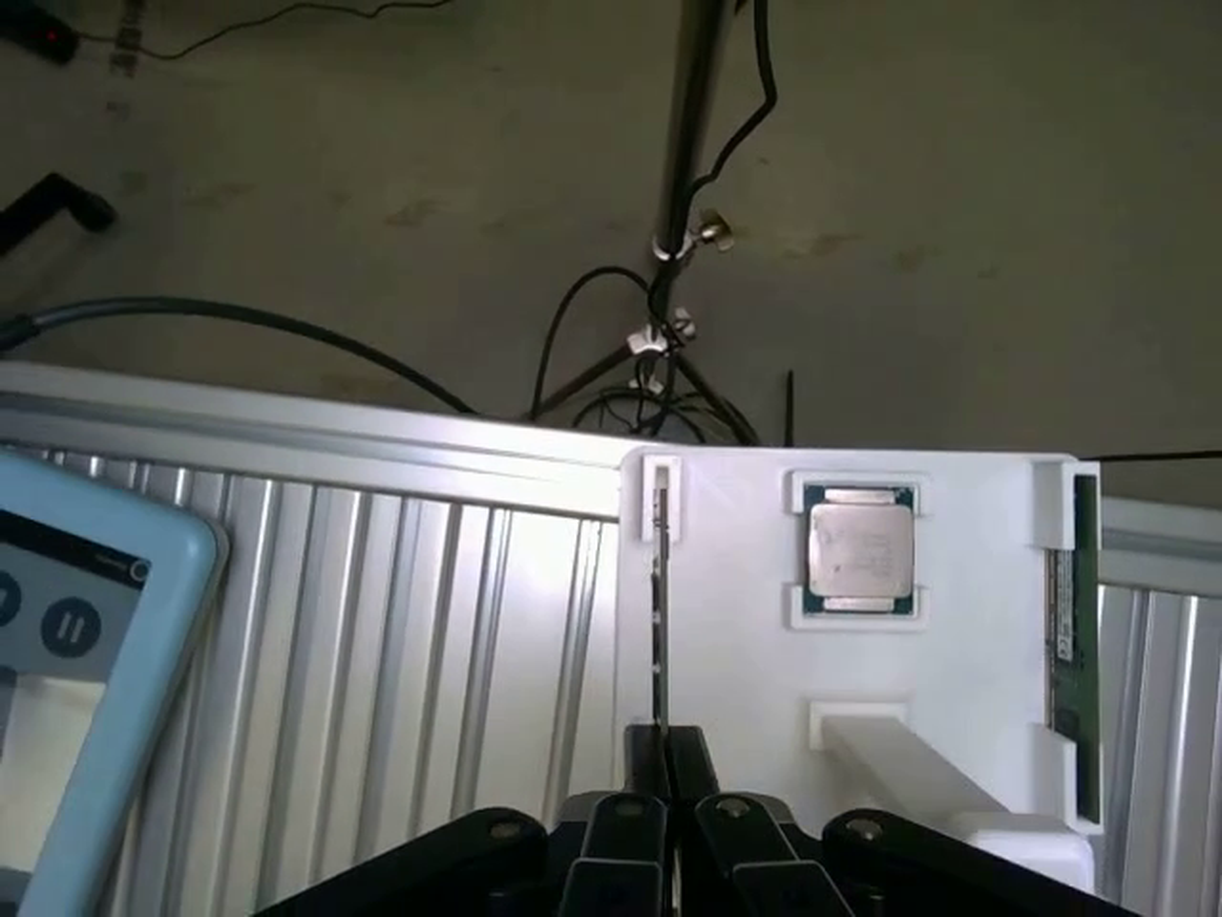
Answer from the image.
Prompt: How wide does the processor chip at (860, 539) measure in centimetres? A rough figure will do.
Response: 4 centimeters

